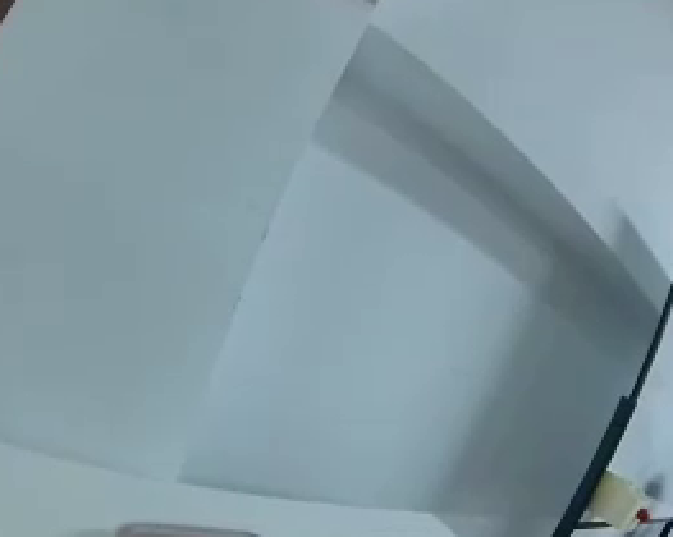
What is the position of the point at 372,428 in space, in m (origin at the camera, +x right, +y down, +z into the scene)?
(0.077, 0.345, 0.783)

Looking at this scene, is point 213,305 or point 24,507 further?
point 213,305

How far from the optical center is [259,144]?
479 mm

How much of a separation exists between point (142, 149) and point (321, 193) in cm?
34.1

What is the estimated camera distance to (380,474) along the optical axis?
80.0 centimetres

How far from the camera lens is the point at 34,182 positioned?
38.2 centimetres

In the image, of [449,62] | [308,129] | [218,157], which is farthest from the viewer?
[449,62]

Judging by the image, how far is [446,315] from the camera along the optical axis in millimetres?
838

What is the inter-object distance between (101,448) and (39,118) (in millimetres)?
399

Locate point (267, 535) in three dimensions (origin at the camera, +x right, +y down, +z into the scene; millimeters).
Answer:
(-94, 336, 412)

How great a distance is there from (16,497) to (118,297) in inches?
9.69

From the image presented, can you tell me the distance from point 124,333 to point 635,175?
1.17 m

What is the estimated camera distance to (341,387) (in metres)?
0.75

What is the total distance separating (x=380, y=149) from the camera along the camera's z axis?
748mm

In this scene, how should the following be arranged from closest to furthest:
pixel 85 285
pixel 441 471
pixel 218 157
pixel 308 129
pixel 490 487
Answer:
1. pixel 85 285
2. pixel 218 157
3. pixel 308 129
4. pixel 441 471
5. pixel 490 487

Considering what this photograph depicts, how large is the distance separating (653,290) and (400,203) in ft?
2.85

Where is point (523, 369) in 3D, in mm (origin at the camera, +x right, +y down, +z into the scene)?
(514, 262, 964)

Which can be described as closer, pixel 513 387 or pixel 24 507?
pixel 24 507

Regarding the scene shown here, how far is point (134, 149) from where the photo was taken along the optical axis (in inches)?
16.68

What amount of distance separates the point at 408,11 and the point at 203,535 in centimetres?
75.4

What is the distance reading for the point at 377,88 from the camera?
0.72 m

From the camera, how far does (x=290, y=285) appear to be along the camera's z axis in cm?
69.4

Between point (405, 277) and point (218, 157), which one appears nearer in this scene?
point (218, 157)
